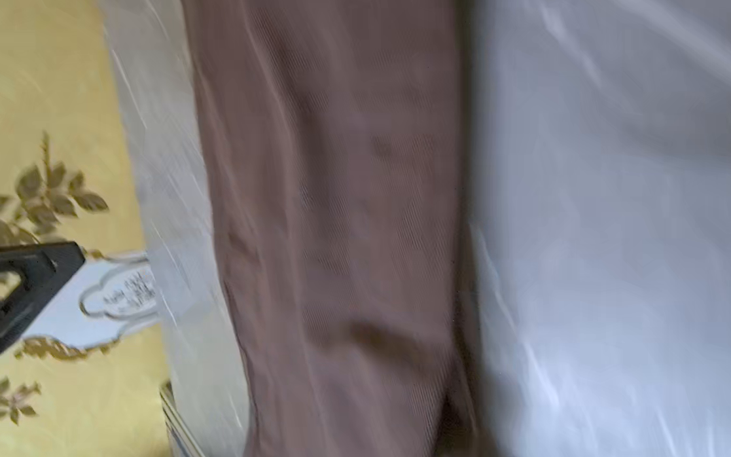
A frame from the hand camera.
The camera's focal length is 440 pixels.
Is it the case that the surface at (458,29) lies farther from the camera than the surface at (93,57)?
No.

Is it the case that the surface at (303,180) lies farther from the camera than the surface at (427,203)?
Yes.

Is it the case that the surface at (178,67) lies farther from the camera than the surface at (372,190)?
Yes.

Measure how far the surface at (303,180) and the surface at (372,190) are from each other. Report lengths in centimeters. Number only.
3.6

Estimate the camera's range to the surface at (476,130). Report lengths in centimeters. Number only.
16.1

